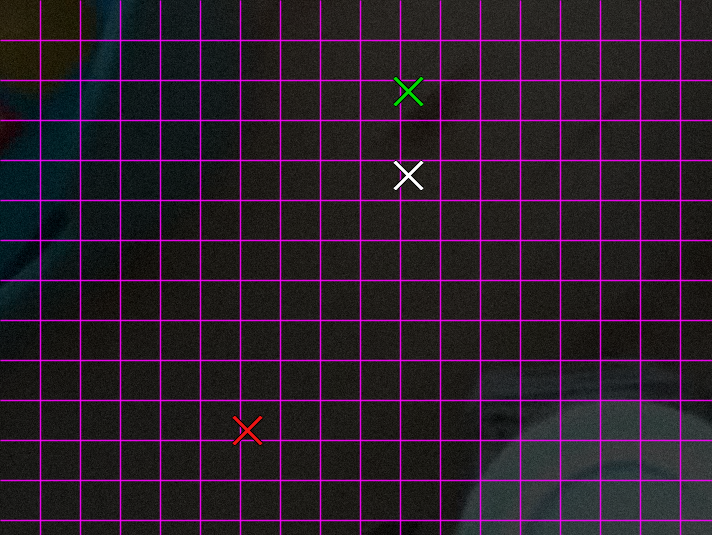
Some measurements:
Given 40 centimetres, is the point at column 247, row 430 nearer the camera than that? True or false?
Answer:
true
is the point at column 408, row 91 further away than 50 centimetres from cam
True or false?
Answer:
false
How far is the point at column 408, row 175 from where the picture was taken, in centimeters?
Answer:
approx. 24.1 centimetres
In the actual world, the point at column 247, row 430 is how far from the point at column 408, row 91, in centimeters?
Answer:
approx. 8.7 centimetres
